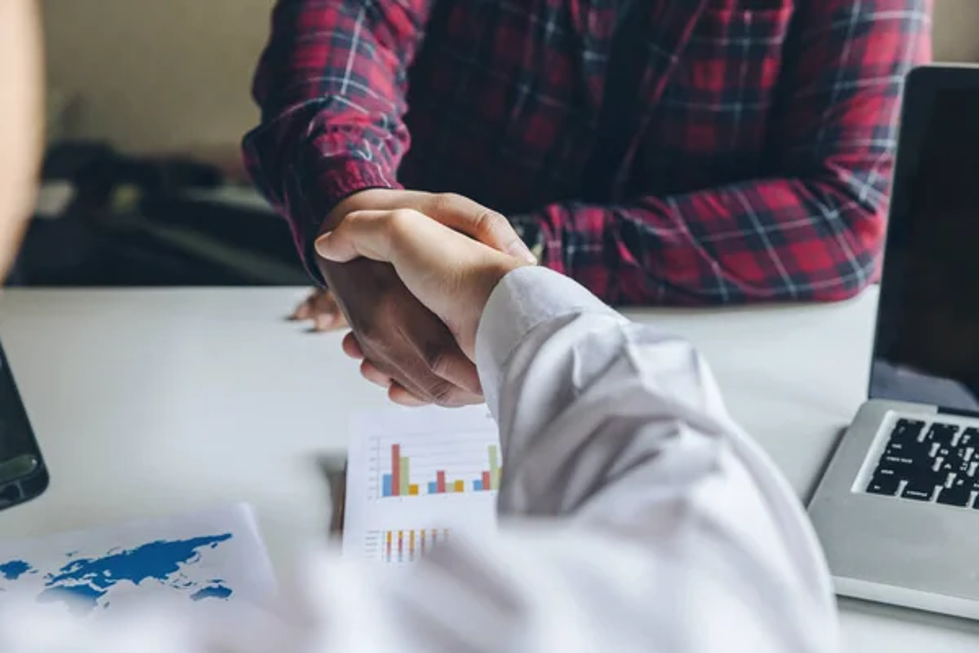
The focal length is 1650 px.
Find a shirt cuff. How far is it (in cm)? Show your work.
Position in the image: (524, 317)
Opposite edges: (477, 366), (568, 278)
Size in pixels = sqrt((568 - 477)**2 + (366 - 278)**2) = 127 px
True size ~ 7.8 cm
Depth = focal length * true size / size in pixels = 1650 * 7.8 / 127 = 101.3 cm
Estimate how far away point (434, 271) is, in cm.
119.0
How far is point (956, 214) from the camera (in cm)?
141.0
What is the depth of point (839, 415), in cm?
151.0
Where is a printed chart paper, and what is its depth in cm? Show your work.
Position in the image: (420, 480)
Opposite edges: (343, 549), (491, 417)
Size in pixels = sqrt((491 - 343)**2 + (549 - 417)**2) = 198 px
True size ~ 17.1 cm
Depth = focal length * true size / size in pixels = 1650 * 17.1 / 198 = 142.5 cm
